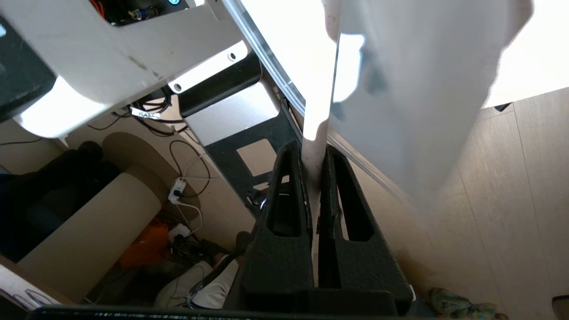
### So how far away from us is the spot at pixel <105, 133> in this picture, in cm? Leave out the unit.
157.2

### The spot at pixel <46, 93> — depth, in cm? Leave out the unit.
15.1

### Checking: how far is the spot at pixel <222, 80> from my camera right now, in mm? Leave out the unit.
387

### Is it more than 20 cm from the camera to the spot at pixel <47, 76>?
No.

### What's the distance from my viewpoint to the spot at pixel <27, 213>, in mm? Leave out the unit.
1311

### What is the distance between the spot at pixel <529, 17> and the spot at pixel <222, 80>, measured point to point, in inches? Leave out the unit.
12.4

